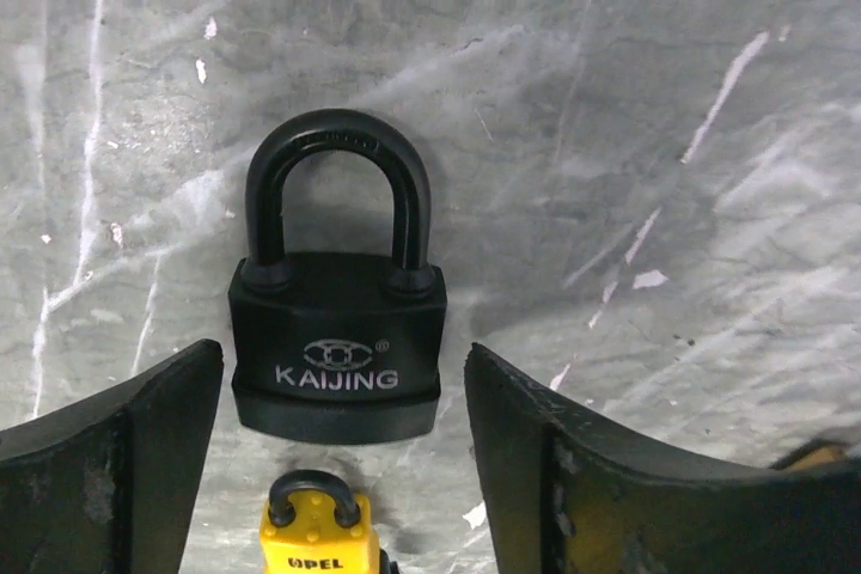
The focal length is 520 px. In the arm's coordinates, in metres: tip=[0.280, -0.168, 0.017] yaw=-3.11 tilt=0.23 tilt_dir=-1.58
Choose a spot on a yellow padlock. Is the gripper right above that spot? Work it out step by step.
Yellow padlock: at (317, 535)
Where the gripper would land: (342, 350)
Gap right in the image ≈ -0.012 m
Gap up in the image ≈ -0.095 m
Image right, in the arm's axes = (cos(yaw), sin(yaw)) = (cos(-3.11), sin(-3.11)) = (-1.000, -0.032)
Image up, in the arm's axes = (-sin(yaw), cos(yaw)) = (0.032, -1.000)
Move = gap right * image right + gap up * image up = -0.012 * (-1.000, -0.032) + (-0.095) * (0.032, -1.000) = (0.009, 0.095) m
New position = tip + move = (0.280, -0.168) + (0.009, 0.095) = (0.289, -0.073) m
Distance to move = sqrt(0.009^2 + 0.095^2) = 0.095 m
Lined up (within 0.02 m)? 0.095 >= 0.02, so no
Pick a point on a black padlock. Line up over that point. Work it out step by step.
Black padlock: at (337, 313)
Where the gripper would land: (342, 350)
Gap right in the image ≈ 0.000 m
Gap up in the image ≈ 0.028 m
Image right, in the arm's axes = (cos(yaw), sin(yaw)) = (cos(-3.11), sin(-3.11)) = (-1.000, -0.032)
Image up, in the arm's axes = (-sin(yaw), cos(yaw)) = (0.032, -1.000)
Move = gap right * image right + gap up * image up = 0.000 * (-1.000, -0.032) + 0.028 * (0.032, -1.000) = (0.001, -0.028) m
New position = tip + move = (0.280, -0.168) + (0.001, -0.028) = (0.281, -0.196) m
Distance to move = sqrt(0.001^2 + (-0.028)^2) = 0.028 m
Lined up before the move (within 0.02 m)? 0.028 >= 0.02, so no
